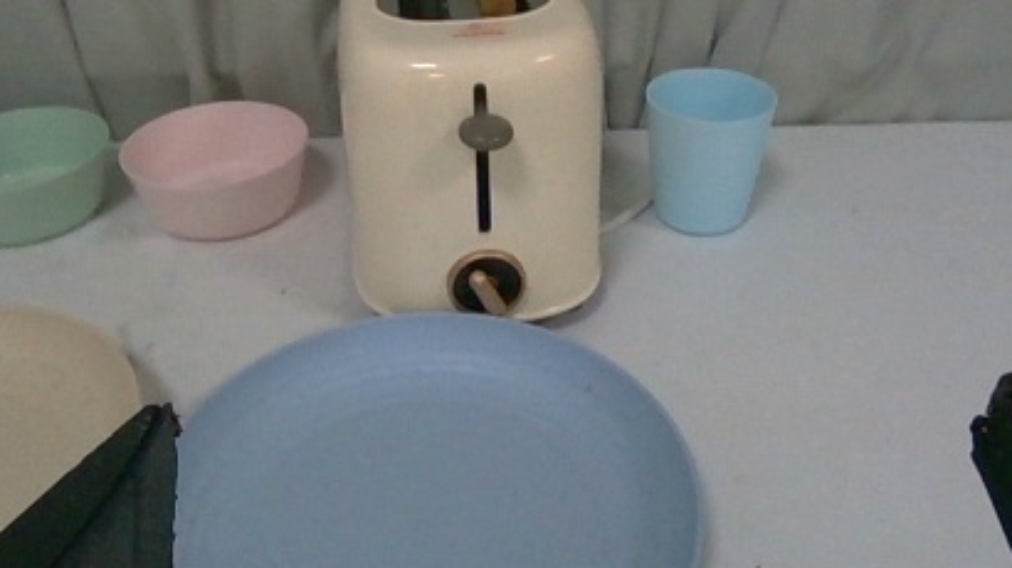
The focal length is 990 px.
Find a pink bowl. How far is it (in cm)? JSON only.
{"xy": [215, 196], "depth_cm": 58.7}
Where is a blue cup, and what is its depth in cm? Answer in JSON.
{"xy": [714, 183], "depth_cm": 58.2}
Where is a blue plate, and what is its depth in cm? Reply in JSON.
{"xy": [440, 529], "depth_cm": 40.7}
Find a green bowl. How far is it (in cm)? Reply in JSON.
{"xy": [11, 203], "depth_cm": 58.7}
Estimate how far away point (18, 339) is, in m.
0.504
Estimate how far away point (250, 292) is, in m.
0.561
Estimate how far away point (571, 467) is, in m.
0.434
